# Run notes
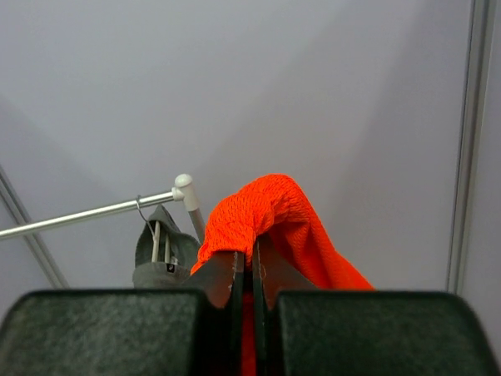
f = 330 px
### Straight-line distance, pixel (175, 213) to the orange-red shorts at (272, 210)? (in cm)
Roughly 80.0 centimeters.

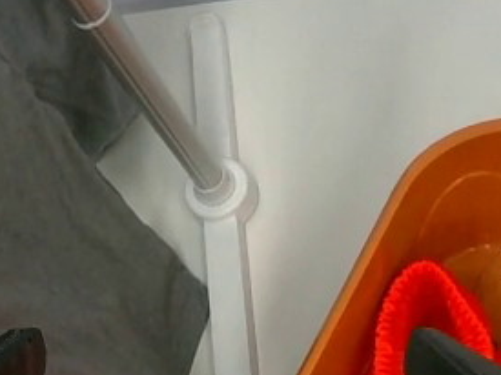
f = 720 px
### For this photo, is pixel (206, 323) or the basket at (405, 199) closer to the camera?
The basket at (405, 199).

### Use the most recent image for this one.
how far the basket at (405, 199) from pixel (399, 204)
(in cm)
Roughly 0.8 centimeters.

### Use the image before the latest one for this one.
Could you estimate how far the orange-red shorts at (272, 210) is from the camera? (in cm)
Roughly 12.7 centimeters.

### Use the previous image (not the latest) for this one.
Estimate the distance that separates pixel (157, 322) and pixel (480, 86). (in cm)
Roughly 76.8 centimeters.

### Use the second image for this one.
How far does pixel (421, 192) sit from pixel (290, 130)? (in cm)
Roughly 22.9 centimeters.

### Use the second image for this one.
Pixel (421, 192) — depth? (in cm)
Roughly 42.1 centimeters.

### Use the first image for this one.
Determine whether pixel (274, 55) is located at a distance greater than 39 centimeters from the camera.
Yes.

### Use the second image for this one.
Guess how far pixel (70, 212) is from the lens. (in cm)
Roughly 46.8 centimeters.

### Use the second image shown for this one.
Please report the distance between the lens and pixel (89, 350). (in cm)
Roughly 40.1 centimeters.

